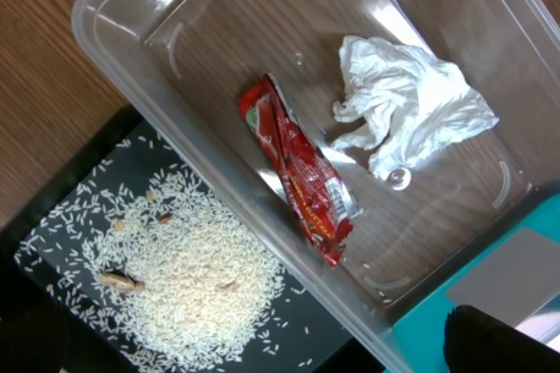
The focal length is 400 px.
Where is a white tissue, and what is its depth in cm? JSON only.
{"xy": [416, 100], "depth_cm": 24.6}
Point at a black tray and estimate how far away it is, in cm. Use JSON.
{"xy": [345, 368], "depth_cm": 33.3}
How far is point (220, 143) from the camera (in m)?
0.300
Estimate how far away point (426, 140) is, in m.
0.275
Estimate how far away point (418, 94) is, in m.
0.247
